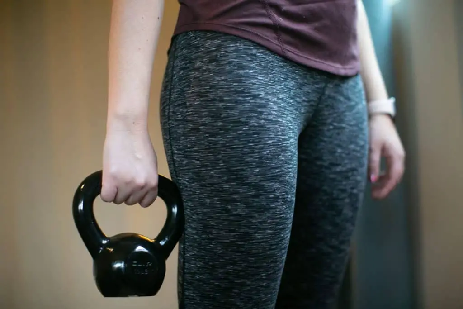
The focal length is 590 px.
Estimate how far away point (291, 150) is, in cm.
87.4
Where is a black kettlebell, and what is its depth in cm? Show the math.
Pixel: (128, 248)
Endpoints: (89, 176), (156, 292)
Apparent size = √((156 − 89)² + (292 − 176)²) = 134 px
Physical size ≈ 18.7 cm
Depth = focal length × physical size / apparent size = 590 × 18.7 / 134 = 82.3 cm
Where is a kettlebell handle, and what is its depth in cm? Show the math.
Pixel: (101, 238)
Endpoints: (72, 211), (183, 218)
Apparent size = √((183 − 72)² + (218 − 211)²) = 111 px
Physical size ≈ 15.6 cm
Depth = focal length × physical size / apparent size = 590 × 15.6 / 111 = 82.9 cm
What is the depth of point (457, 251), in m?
1.38
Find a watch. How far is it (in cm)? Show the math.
Pixel: (382, 107)
Endpoints: (368, 108), (394, 106)
Apparent size = √((394 − 368)² + (108 − 106)²) = 26 px
Physical size ≈ 5.2 cm
Depth = focal length × physical size / apparent size = 590 × 5.2 / 26 = 118.0 cm
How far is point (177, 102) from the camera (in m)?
0.87
